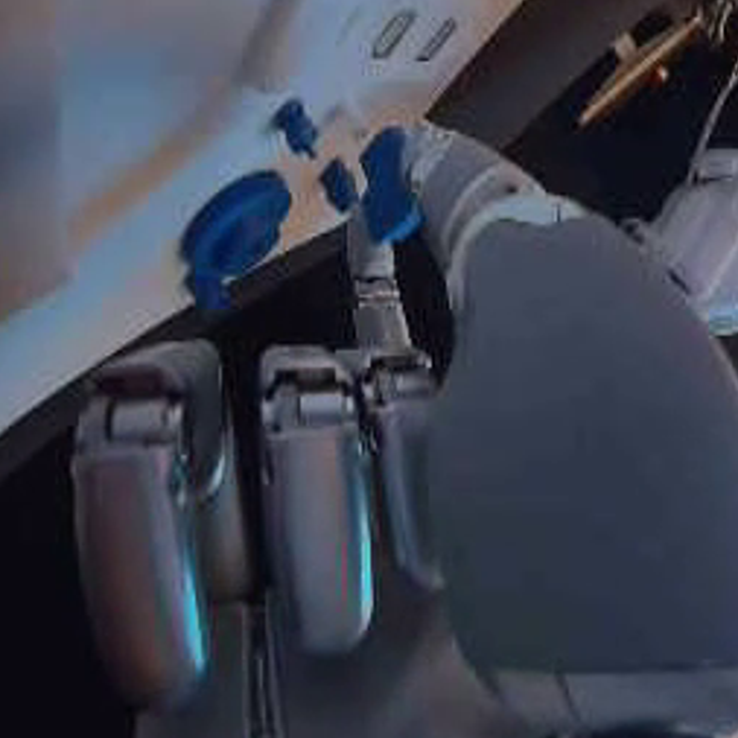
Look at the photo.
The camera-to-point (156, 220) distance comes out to 6.0 inches.
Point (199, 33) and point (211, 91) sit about 1.0 inches from each other.
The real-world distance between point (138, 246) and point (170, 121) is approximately 2.5 inches.
